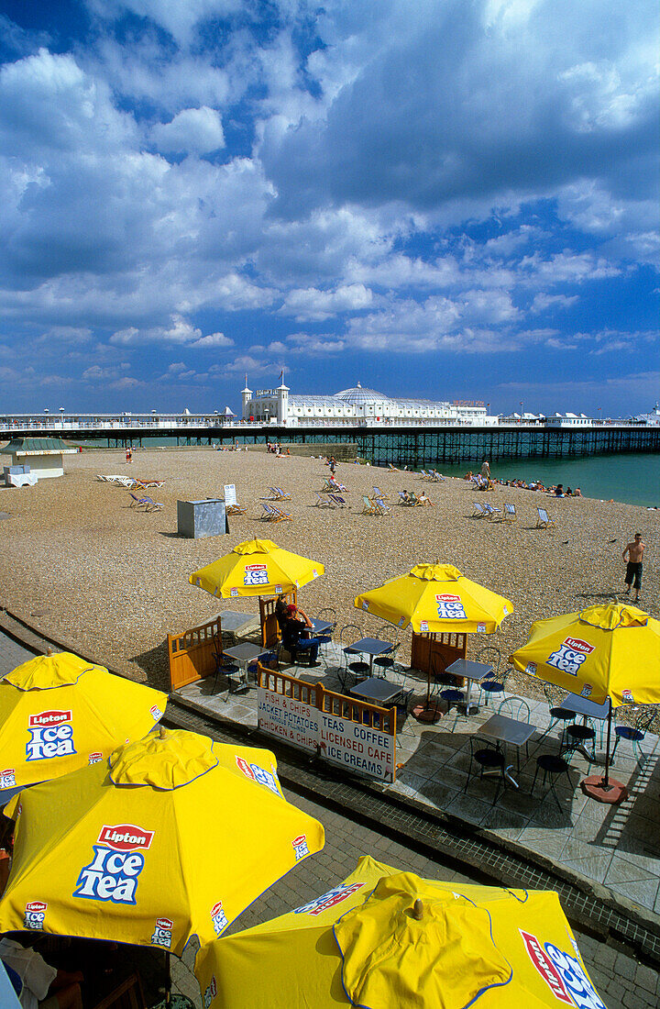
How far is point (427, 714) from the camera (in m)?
6.219
